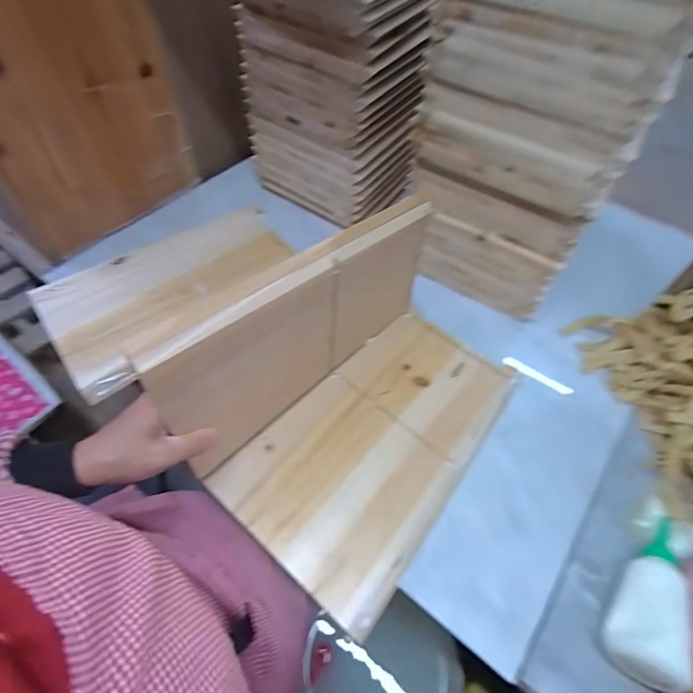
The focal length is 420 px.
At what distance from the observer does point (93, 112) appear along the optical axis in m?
0.618

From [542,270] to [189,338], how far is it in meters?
0.465

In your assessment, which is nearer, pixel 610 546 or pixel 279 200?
pixel 610 546

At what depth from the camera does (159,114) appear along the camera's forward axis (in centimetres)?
68.4

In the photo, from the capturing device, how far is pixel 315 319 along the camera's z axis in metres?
0.449

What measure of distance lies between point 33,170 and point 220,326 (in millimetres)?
447

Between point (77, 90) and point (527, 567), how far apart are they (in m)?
0.819

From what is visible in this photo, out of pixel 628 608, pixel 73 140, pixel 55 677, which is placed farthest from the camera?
pixel 73 140

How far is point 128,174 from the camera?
2.353ft

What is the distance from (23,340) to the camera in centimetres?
130.9

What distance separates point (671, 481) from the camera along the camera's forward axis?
492 mm

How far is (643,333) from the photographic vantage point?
56.2cm

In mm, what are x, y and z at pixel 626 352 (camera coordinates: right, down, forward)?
(385, 8, 578)

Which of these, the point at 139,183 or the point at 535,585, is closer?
the point at 535,585

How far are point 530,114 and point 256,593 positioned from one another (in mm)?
621

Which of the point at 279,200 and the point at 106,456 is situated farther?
the point at 279,200

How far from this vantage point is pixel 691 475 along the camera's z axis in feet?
1.603

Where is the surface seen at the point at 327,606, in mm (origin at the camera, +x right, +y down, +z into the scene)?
(-18, 248, 400)

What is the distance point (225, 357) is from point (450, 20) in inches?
15.94

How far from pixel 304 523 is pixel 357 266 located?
276mm

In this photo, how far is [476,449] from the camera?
0.507 m

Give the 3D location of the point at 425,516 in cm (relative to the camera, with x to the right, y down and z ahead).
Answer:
(8.7, 18.6, 46.0)

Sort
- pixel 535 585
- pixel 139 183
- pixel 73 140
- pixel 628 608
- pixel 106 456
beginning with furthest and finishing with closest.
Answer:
pixel 139 183
pixel 73 140
pixel 535 585
pixel 628 608
pixel 106 456
